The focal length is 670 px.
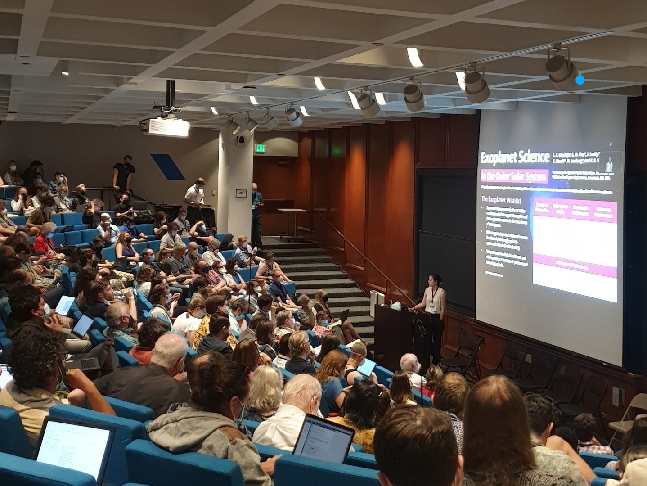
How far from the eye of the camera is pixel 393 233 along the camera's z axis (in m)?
12.3

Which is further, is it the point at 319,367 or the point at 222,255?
the point at 222,255

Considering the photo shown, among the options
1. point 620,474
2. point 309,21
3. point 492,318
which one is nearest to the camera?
point 620,474

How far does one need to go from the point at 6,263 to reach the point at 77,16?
8.69ft

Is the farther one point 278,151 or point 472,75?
point 278,151

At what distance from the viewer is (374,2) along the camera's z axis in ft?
11.9

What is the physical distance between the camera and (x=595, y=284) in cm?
770

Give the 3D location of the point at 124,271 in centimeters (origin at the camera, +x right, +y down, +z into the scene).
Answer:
(-280, 40, 948)

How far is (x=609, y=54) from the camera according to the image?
5.17m

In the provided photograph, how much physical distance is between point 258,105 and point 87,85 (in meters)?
3.04

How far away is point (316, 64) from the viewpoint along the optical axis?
5473 mm

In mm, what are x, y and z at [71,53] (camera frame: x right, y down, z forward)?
(-2021, -1516, 5402)

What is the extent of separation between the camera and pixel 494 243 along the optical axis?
9.45 meters

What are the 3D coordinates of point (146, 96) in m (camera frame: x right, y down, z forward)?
(-2.31, -1.92, 8.83)

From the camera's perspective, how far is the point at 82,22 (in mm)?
4617

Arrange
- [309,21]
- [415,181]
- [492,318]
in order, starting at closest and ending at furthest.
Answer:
[309,21] < [492,318] < [415,181]

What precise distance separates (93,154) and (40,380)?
14.3m

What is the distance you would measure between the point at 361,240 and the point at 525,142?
5218 millimetres

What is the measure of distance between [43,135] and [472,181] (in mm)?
10547

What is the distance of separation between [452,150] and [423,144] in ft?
2.89

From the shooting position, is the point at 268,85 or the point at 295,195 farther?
the point at 295,195

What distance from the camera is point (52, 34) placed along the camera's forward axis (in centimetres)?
465

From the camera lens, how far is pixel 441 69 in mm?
5578
